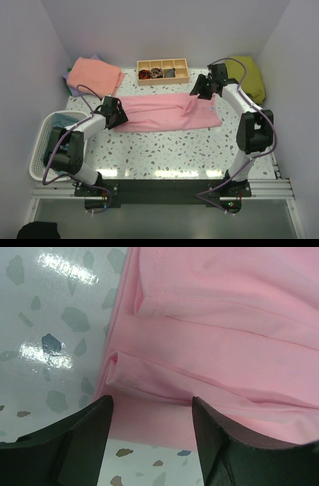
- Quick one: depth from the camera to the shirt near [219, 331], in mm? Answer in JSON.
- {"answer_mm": 167}
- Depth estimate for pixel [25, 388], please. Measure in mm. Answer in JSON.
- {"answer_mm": 142}
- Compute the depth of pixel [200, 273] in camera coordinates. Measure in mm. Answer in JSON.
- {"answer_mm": 149}
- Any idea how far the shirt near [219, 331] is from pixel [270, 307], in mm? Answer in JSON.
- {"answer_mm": 53}
